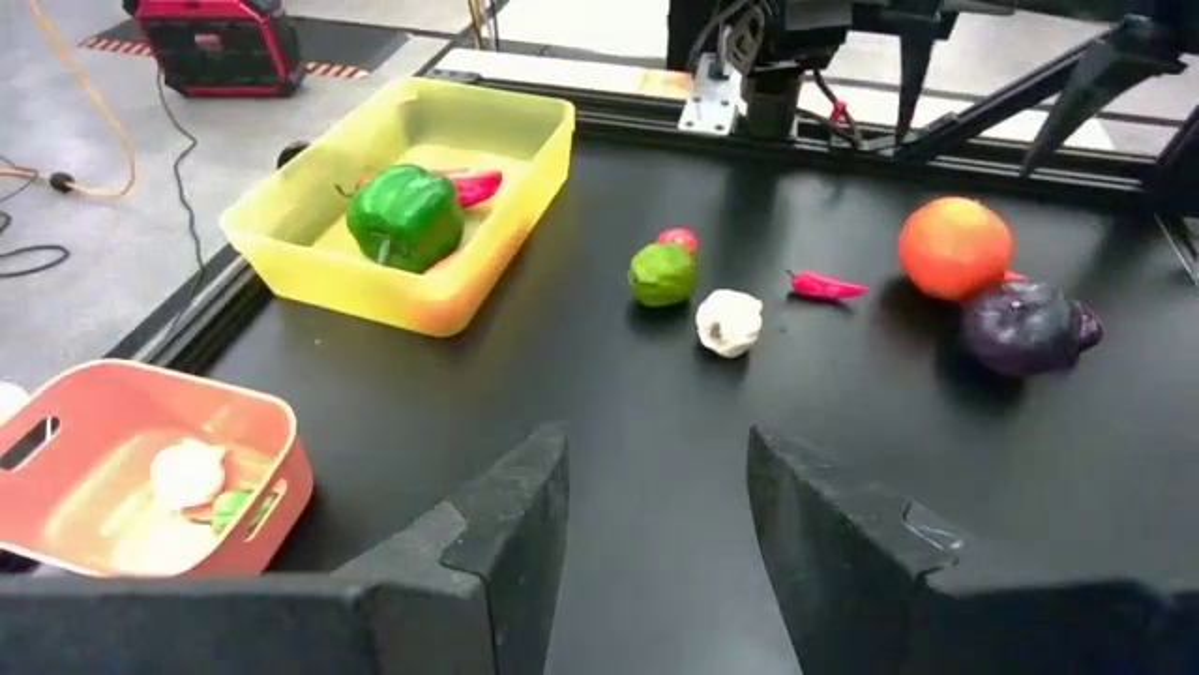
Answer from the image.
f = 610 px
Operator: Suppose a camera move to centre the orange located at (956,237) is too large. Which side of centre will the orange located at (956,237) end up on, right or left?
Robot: left
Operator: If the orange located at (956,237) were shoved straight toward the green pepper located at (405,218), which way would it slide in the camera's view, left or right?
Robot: left
